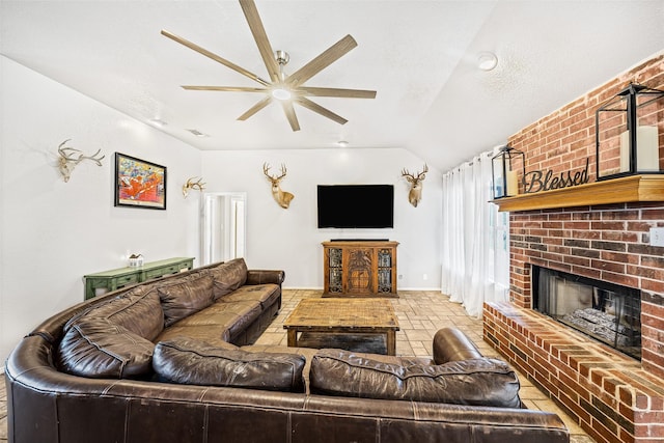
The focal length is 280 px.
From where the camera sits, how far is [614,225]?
1899 millimetres

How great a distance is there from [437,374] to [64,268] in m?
3.69

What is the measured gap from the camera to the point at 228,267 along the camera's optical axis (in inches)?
145

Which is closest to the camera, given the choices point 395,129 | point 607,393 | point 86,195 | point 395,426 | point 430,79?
point 395,426

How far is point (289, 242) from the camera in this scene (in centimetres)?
542

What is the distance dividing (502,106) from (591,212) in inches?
48.1

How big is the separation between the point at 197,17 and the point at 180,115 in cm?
209

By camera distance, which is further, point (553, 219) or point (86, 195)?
point (86, 195)

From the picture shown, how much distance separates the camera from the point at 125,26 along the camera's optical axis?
2.04 metres

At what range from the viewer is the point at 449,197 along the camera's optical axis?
4.81 meters

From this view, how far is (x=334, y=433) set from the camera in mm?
911

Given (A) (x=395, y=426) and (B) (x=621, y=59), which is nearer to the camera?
(A) (x=395, y=426)

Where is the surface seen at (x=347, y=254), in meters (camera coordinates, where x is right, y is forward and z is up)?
(0.26, 4.88, -0.58)

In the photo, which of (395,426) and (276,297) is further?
(276,297)

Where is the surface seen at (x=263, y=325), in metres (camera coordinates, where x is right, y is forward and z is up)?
(-0.81, 3.29, -1.22)

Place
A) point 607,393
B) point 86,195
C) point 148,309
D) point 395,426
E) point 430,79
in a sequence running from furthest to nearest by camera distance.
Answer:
point 86,195 → point 430,79 → point 148,309 → point 607,393 → point 395,426

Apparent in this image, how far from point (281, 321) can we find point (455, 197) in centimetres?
329

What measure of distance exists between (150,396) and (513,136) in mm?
3699

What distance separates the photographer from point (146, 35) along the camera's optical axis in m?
2.12

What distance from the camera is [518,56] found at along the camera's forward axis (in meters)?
2.05

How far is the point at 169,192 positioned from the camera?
4598 mm

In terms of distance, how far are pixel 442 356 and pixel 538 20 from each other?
7.13 feet

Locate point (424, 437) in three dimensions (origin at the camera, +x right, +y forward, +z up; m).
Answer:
(0.29, 0.88, -0.68)
